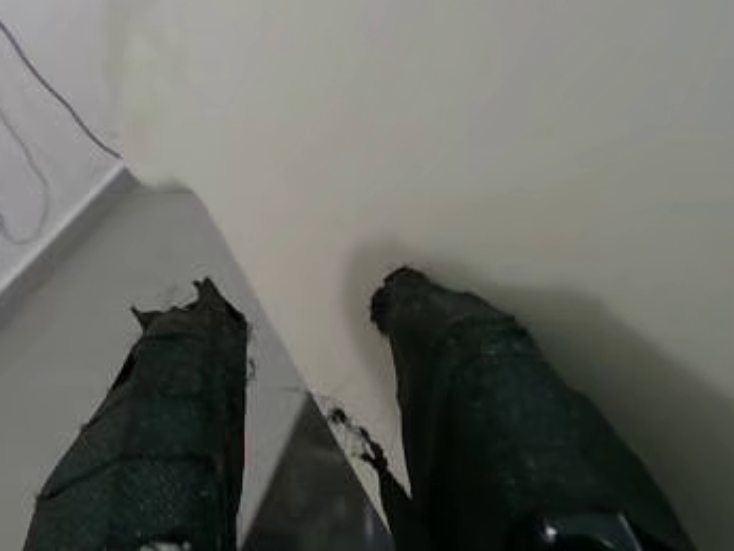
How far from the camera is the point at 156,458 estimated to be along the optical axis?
67 millimetres

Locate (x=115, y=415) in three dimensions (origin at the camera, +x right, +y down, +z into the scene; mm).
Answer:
(-23, 13, 77)

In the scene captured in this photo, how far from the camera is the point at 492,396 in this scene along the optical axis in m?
0.074

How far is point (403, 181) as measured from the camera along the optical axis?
104mm

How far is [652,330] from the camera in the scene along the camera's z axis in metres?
0.088

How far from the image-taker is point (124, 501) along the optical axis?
2.50 inches

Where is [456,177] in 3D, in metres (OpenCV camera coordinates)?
(0.010, -0.011, 0.099)

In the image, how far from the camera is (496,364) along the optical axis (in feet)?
0.252

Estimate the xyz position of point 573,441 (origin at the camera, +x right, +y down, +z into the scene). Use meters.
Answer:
(0.015, 0.013, 0.070)

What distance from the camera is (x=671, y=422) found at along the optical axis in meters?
0.088

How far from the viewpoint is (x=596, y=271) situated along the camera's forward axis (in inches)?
3.59

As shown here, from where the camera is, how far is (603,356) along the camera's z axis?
0.300 ft
